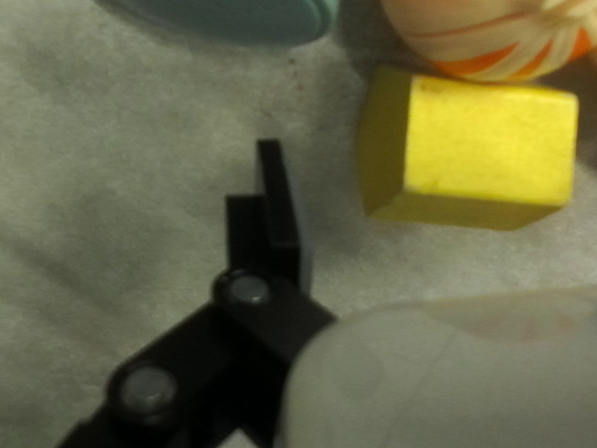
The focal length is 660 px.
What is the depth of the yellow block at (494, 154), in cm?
15.4
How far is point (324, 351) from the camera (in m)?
0.08
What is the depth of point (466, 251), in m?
0.20
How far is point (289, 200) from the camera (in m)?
0.13
